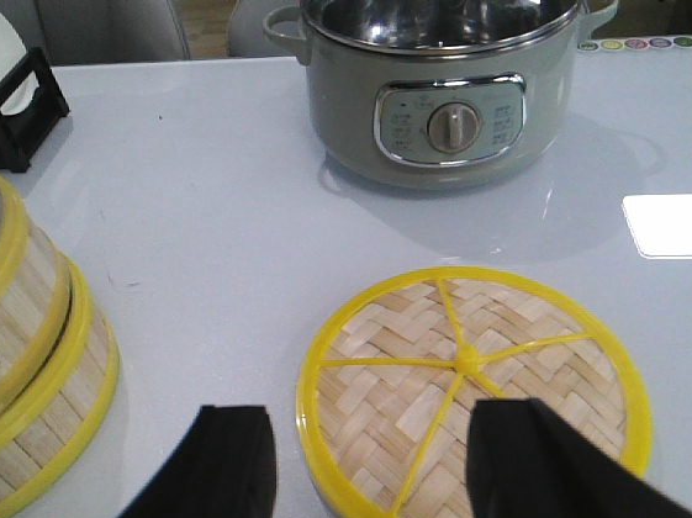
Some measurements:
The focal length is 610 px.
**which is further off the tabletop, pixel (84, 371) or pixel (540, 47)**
Pixel (540, 47)

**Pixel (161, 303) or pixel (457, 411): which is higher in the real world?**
Pixel (457, 411)

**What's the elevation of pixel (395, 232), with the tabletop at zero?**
Roughly 0.0 centimetres

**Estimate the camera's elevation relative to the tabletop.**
Roughly 35.1 centimetres

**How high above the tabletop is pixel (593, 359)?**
Roughly 2.5 centimetres

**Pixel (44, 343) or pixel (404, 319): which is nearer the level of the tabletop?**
Pixel (404, 319)

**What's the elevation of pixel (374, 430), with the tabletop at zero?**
Roughly 2.9 centimetres

